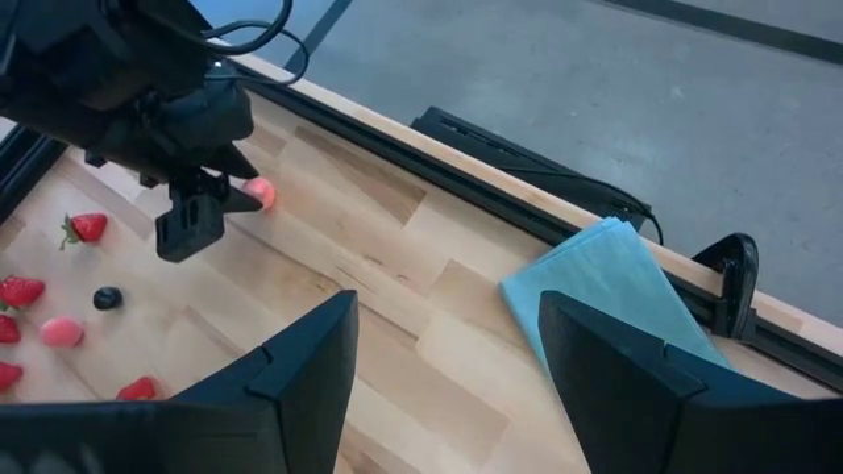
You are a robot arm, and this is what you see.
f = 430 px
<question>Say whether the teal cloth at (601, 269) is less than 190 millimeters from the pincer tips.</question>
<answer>Nope</answer>
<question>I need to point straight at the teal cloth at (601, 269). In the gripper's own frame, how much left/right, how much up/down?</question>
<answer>Right 133 millimeters and down 88 millimeters</answer>
